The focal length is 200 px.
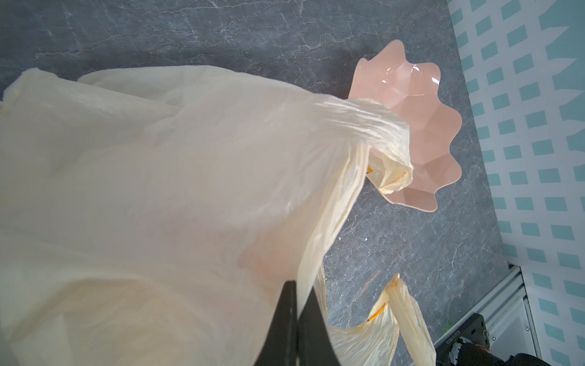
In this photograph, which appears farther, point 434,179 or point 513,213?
point 513,213

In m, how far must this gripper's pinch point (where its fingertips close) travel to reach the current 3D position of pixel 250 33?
0.327

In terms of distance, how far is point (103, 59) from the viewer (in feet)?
0.736

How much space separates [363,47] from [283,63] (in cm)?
18.1

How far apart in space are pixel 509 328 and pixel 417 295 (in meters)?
0.330

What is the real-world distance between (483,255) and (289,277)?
1.744ft

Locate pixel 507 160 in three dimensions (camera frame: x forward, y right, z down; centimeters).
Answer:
(52.1, 54.6, -4.3)

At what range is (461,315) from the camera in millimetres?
427

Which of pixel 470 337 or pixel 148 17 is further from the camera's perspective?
pixel 470 337

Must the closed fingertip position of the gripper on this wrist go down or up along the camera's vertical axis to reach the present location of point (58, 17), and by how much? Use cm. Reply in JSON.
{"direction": "up", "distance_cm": 20.8}

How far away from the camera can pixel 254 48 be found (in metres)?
0.298

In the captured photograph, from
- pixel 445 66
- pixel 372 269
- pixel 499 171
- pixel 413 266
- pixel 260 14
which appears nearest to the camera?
pixel 260 14

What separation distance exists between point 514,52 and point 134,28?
75.3cm

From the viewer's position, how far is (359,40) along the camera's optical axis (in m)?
0.387

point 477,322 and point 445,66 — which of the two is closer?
point 477,322

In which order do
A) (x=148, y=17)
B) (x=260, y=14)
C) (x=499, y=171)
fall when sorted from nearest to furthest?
(x=148, y=17), (x=260, y=14), (x=499, y=171)

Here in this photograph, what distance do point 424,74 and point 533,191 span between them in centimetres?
41.8

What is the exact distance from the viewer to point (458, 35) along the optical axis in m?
0.540

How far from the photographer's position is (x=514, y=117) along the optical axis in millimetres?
496

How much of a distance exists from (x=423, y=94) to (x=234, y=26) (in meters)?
0.345

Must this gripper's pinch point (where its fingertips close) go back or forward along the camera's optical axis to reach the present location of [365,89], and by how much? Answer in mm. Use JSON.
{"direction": "forward", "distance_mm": 234}

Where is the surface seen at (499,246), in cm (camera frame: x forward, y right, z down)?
(51.4, 51.9, 16.0)

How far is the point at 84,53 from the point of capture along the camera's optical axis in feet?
0.715

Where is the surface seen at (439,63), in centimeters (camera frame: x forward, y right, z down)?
(49.0, 35.0, -25.8)

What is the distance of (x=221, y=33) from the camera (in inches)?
11.05

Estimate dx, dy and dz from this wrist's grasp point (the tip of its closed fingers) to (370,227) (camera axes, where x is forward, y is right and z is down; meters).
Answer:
(0.257, 0.133, 0.029)

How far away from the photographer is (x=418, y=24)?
47.1 cm
